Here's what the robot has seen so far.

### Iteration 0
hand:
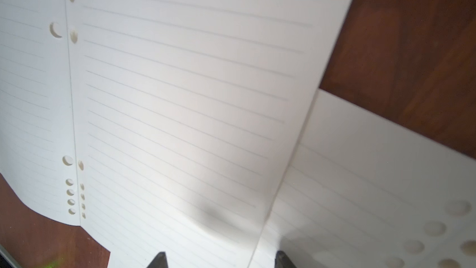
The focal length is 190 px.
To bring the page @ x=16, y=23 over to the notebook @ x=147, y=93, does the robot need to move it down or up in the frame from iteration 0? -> Down.

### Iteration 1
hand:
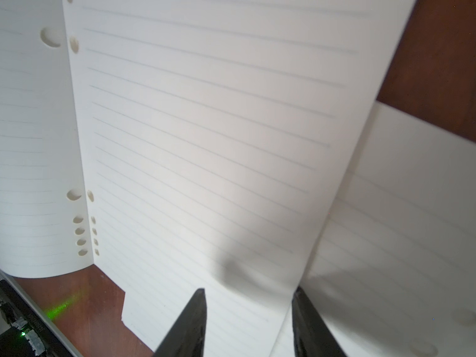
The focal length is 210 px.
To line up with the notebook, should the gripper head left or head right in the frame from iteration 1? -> Left.
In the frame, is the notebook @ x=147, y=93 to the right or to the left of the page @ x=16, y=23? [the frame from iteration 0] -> Right.
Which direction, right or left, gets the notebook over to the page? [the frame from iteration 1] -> Right.
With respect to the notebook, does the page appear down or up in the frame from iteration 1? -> Down.
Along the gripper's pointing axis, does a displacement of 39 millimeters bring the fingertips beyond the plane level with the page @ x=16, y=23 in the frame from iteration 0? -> No.
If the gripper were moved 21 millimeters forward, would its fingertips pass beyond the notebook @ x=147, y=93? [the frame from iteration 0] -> No.
